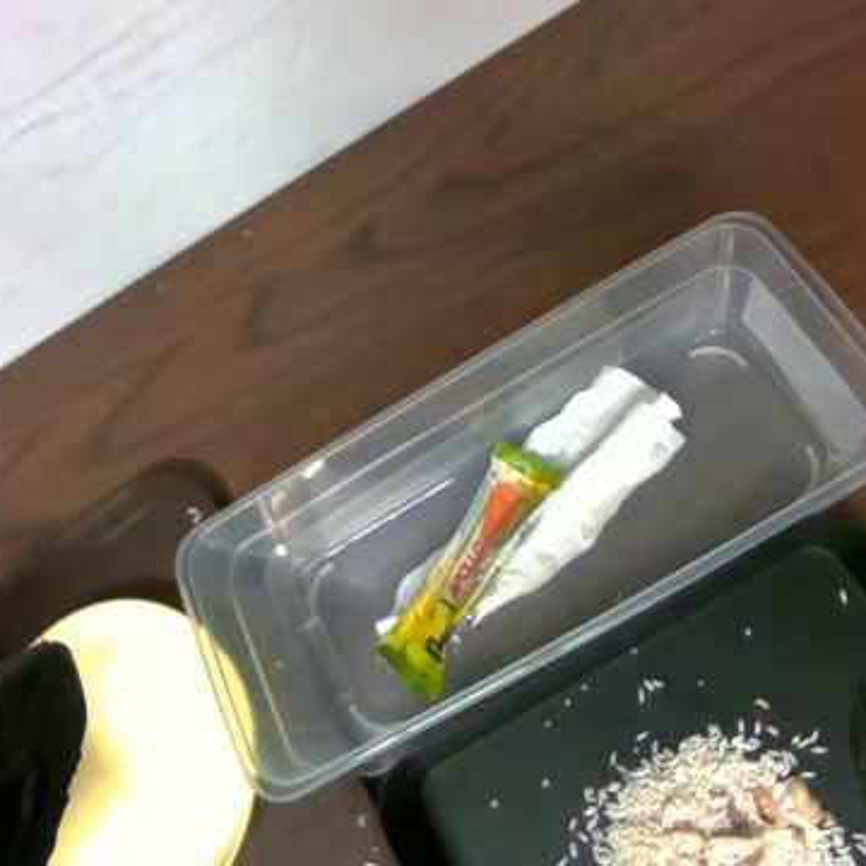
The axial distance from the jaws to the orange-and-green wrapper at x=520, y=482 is 0.30m.
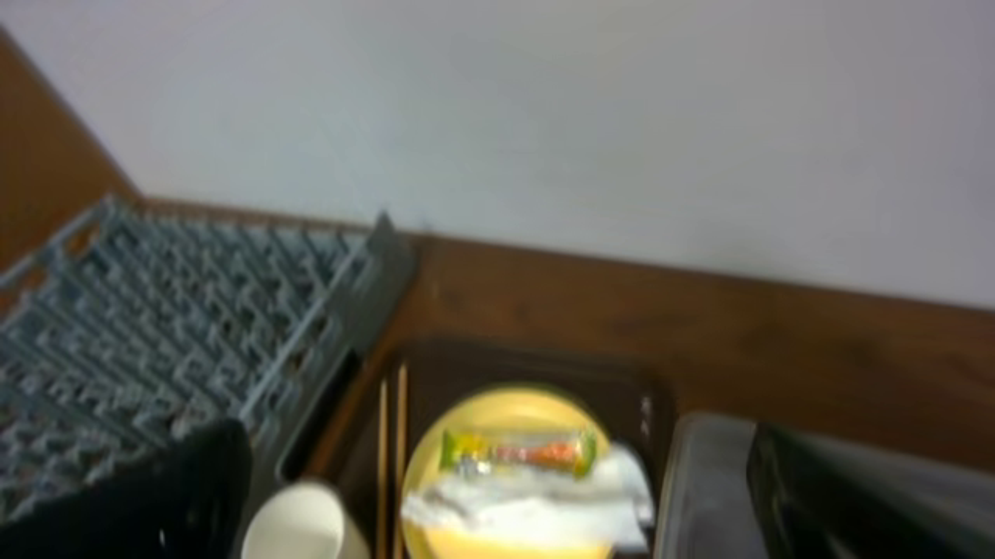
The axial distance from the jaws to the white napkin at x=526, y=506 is 0.22m.
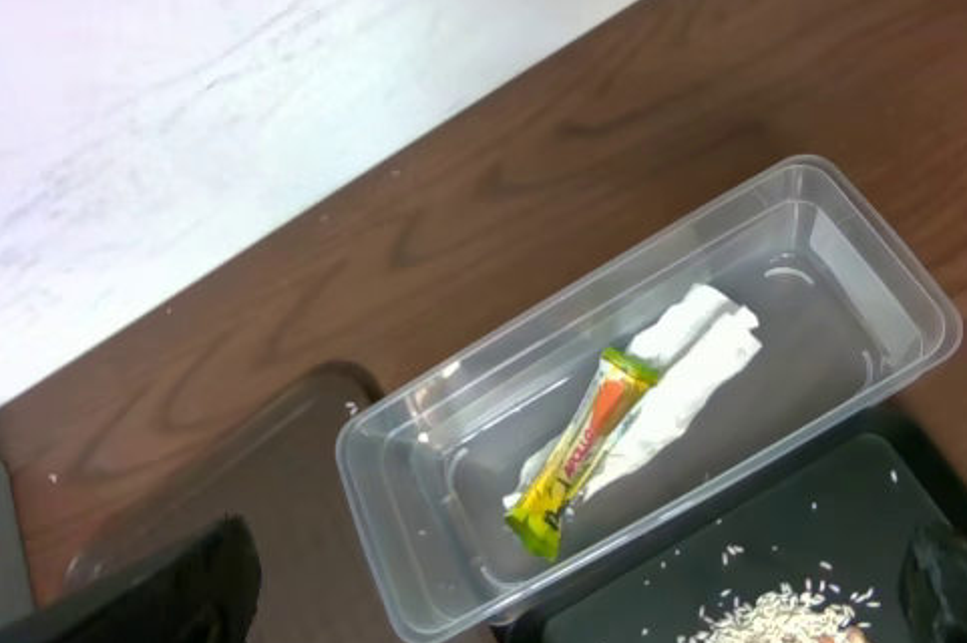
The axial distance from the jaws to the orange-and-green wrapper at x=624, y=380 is 0.30m.
